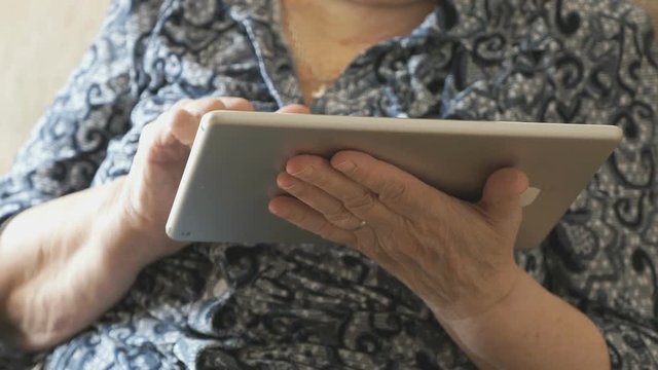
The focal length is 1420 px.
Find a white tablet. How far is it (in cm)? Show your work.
Location: (398, 142)
Endpoints: (182, 179), (611, 151)
Apparent size = sqrt((611 - 182)**2 + (179 - 151)**2) = 430 px
True size ~ 24.0 cm
Distance from the camera = focal length * true size / apparent size = 1420 * 24.0 / 430 = 79.3 cm
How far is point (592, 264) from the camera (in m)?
0.990
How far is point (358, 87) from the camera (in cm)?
100.5
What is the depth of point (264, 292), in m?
0.972
